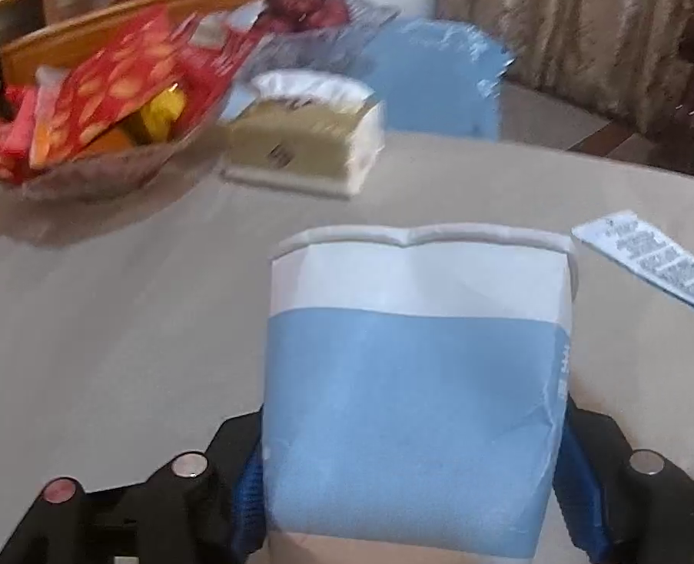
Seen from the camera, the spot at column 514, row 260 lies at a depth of 3.3 in.
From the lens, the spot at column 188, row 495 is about 2.8 in away.
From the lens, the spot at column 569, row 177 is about 15.4 in away.
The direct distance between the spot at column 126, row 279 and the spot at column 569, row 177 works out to 15.0 in.
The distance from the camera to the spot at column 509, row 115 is 67.0 in.
